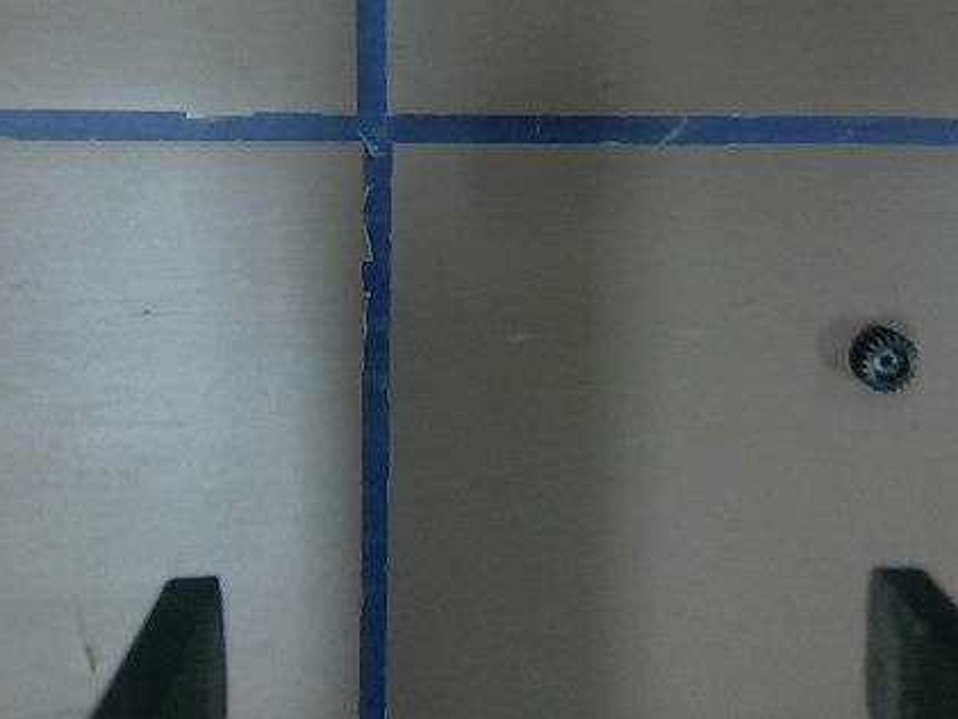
[request] What lateral offset separates the small black toothed bearing gear from the gripper's fingertips?
(A) 139 millimetres right
(B) 139 millimetres left
[reply] A
[request] How far forward of the tool tip is the small black toothed bearing gear, along the tool axis?
(A) 219 millimetres
(B) 452 millimetres
(C) 52 millimetres
(D) 106 millimetres
[reply] A
